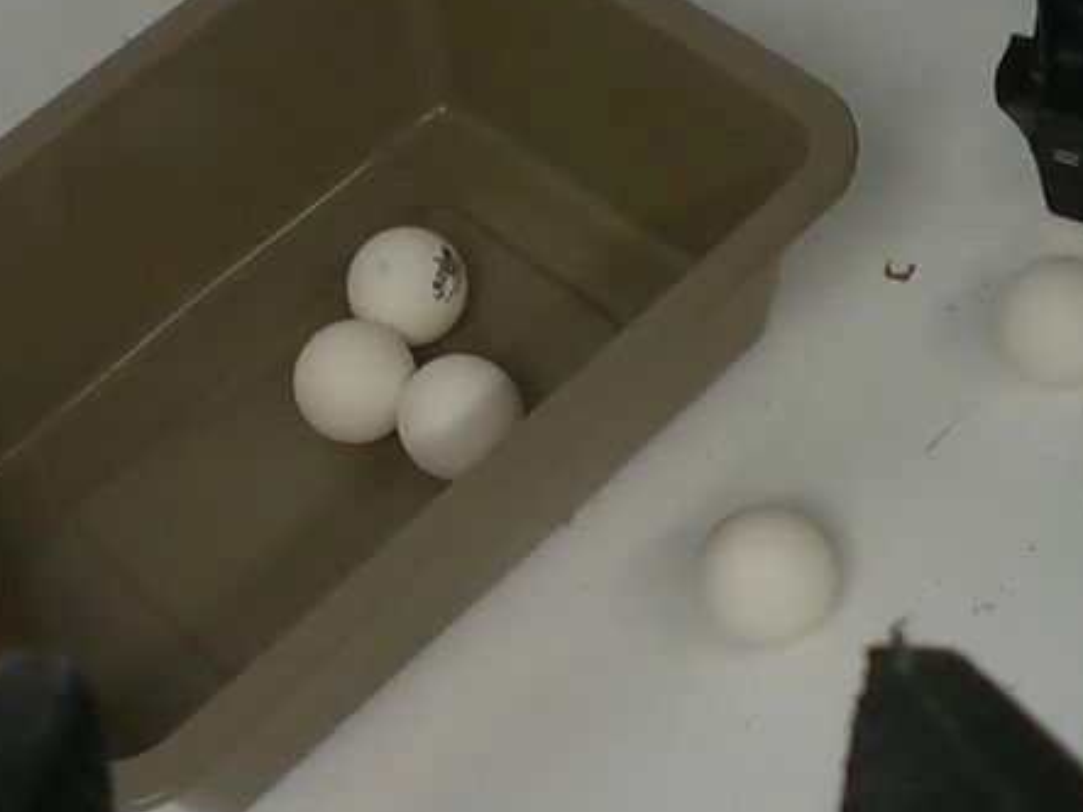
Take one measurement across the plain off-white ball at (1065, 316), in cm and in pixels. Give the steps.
True span ≈ 3.9 cm
Opposite edges: (1065, 258), (1065, 387)
Span in pixels = 387 - 258 = 129 px
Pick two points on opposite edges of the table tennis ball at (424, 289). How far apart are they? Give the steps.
True span ≈ 4.0 cm
Opposite edges: (354, 254), (464, 309)
Span in pixels = √((464 - 354)² + (309 - 254)²) = 123 px
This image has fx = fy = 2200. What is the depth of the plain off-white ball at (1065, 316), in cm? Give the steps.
Distance from the camera = focal length × true span / span in pixels = 2200 × 3.9 / 129 = 66.5 cm
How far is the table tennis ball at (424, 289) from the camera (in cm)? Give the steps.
Distance from the camera = focal length × true span / span in pixels = 2200 × 4.0 / 123 = 71.5 cm
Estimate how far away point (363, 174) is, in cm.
79.5
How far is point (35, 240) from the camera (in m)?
0.717
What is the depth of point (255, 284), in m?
0.773
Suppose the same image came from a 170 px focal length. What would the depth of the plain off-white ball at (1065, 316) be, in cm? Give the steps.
Distance from the camera = focal length × true span / span in pixels = 170 × 3.9 / 129 = 5.1 cm
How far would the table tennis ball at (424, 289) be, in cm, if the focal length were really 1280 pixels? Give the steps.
Distance from the camera = focal length × true span / span in pixels = 1280 × 4.0 / 123 = 41.6 cm
